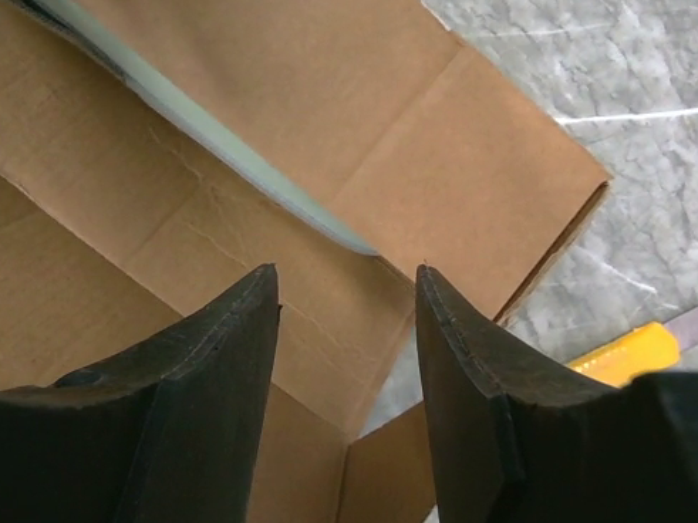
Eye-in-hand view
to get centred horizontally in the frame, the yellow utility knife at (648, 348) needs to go left.
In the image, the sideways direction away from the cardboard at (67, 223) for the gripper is right.
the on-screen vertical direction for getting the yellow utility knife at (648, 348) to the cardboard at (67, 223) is up
